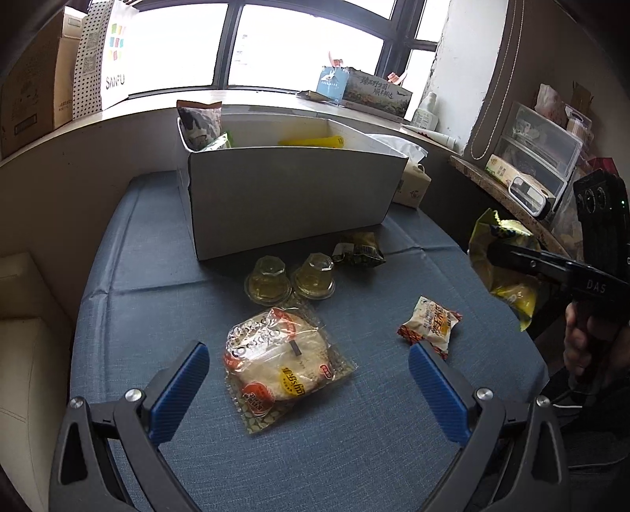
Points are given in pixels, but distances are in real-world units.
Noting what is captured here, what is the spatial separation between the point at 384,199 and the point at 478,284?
21.0 cm

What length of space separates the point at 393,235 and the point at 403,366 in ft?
0.723

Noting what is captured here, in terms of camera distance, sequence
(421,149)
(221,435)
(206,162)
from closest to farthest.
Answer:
(221,435) → (206,162) → (421,149)

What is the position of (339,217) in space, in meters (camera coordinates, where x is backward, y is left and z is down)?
(-0.315, -0.038, -0.074)

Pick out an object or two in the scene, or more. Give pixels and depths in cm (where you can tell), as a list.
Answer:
- blue cloth [354, 433]: 15.3 cm
- white box [291, 201]: 25.5 cm
- dark small packet [360, 247]: 27.3 cm
- paper bag [102, 55]
- clear-wrapped bread [275, 364]
- orange-white packet [432, 322]: 22.4 cm

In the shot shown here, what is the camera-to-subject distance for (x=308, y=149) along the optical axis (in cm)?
21.7

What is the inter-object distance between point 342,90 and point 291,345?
83.8cm

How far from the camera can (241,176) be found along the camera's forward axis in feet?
0.659

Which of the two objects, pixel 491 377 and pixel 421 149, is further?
pixel 421 149

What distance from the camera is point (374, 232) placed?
35.8 cm

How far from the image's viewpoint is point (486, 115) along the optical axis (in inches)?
20.33

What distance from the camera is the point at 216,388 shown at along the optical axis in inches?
6.20

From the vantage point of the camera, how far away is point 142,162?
0.349 m

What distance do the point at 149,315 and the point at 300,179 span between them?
0.654 ft

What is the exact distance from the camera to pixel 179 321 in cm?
18.9

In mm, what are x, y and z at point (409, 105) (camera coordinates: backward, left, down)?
(-812, -432, -733)

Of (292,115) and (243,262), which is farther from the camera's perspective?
(292,115)

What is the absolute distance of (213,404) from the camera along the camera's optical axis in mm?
148
